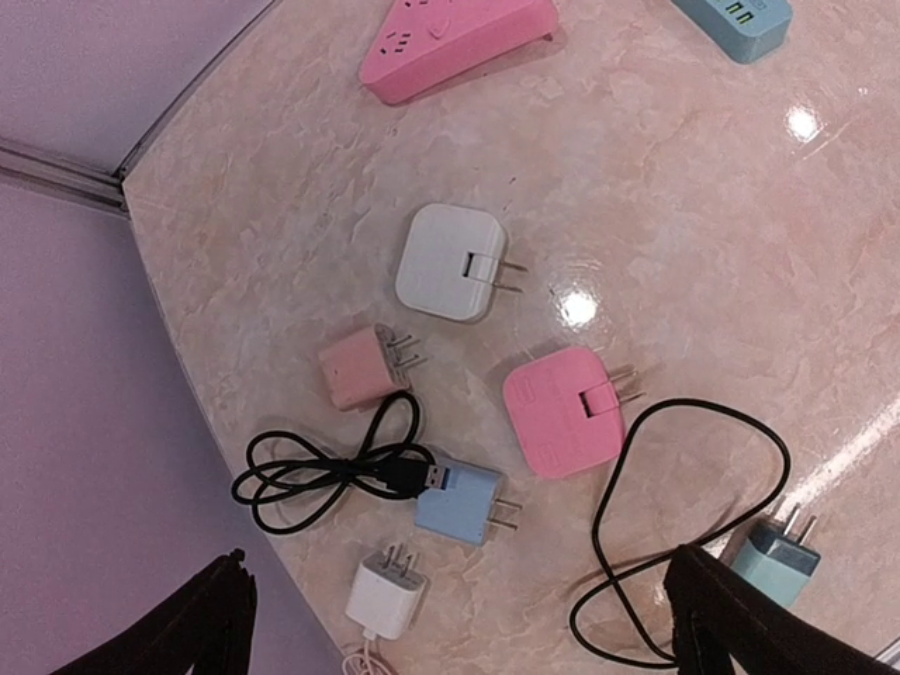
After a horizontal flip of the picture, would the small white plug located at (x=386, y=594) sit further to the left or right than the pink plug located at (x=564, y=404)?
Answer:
right
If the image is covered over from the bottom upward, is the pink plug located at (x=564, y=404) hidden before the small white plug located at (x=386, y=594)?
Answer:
no
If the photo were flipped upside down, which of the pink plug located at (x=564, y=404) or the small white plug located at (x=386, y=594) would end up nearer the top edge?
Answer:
the small white plug
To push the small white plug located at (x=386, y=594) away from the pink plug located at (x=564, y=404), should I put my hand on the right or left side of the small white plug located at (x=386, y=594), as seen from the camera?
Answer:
right
